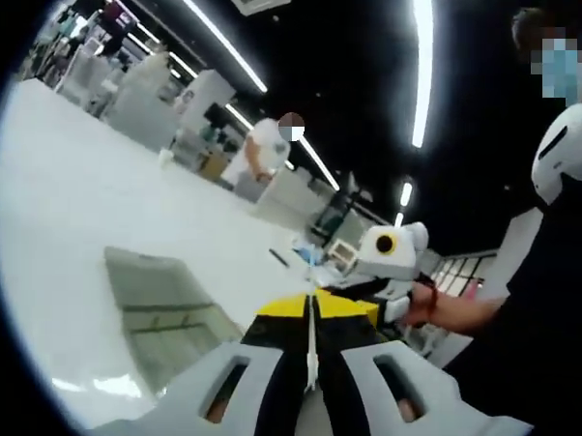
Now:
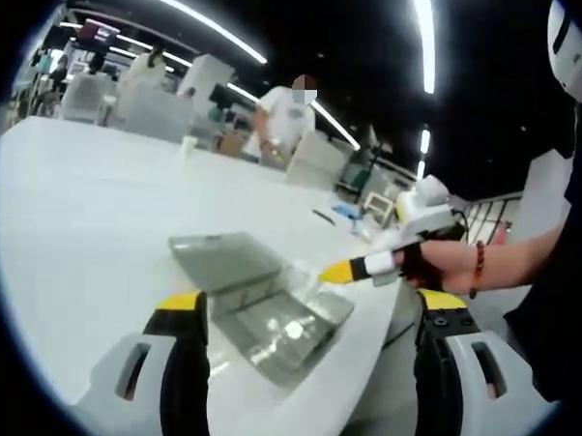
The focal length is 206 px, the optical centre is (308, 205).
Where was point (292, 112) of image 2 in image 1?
[277, 147]
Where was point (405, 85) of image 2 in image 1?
[395, 136]
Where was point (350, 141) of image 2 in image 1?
[331, 183]
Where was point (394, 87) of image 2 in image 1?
[384, 137]
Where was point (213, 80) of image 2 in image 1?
[212, 98]
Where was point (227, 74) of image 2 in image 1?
[228, 95]
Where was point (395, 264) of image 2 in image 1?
moved
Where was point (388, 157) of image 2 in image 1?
[366, 204]
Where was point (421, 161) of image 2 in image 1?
[400, 213]
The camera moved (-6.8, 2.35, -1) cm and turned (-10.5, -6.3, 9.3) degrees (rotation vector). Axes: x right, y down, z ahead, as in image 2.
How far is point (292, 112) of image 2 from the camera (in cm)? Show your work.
Match in image 1: (277, 147)
Lens distortion: too large to triangulate
Depth: about 163.4 cm
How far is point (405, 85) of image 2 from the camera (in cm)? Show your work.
Match in image 1: (395, 136)
Lens distortion: too large to triangulate
Depth: about 299.6 cm
